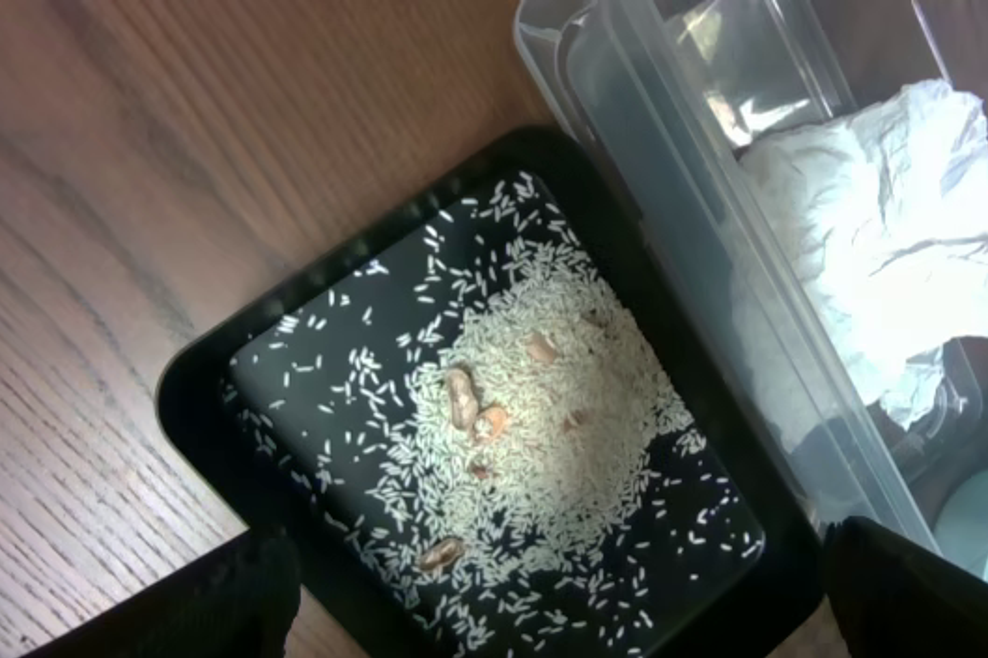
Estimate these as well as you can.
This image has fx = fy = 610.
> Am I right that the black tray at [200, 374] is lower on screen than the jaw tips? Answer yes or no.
No.
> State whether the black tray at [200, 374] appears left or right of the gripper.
Left.
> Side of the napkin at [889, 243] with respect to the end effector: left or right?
Right.
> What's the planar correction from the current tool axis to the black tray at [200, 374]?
Left 143mm, down 48mm.
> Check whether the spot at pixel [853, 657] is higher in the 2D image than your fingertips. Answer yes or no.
No.
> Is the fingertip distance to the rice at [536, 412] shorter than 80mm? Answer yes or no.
No.
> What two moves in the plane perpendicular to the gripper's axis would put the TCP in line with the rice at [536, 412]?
Left 9mm, down 84mm.
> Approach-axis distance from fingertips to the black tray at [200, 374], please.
Approx. 141mm.
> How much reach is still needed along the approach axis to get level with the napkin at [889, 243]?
Approx. 213mm.
